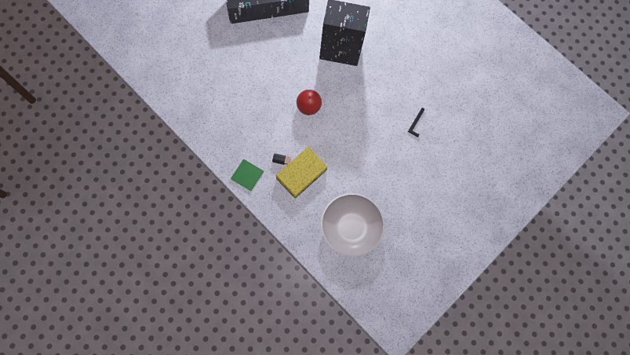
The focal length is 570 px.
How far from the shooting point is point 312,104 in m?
1.317

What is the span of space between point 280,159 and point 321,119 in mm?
142

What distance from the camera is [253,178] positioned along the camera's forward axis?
4.302 feet

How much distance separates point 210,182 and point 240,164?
85.4 centimetres

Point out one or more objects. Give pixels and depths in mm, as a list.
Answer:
- tile (247, 174): 1313 mm
- box (344, 31): 1260 mm
- sponge (301, 172): 1298 mm
- plug (281, 159): 1315 mm

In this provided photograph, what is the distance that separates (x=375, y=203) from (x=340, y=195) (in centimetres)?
7.9

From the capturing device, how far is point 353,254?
125.5cm

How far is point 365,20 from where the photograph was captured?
1.251 metres

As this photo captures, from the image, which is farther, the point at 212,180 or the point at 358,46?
the point at 212,180

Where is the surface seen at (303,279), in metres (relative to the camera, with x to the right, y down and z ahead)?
(-0.043, 0.370, 2.062)

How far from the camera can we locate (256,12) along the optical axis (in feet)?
4.561

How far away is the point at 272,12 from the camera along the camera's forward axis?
4.617 ft

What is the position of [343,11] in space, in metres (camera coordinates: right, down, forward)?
(0.062, -0.363, 1.254)

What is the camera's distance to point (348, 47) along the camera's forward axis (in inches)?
52.05

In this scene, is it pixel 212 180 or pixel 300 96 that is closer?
pixel 300 96

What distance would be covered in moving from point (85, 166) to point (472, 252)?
149.6cm

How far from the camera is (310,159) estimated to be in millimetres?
1307
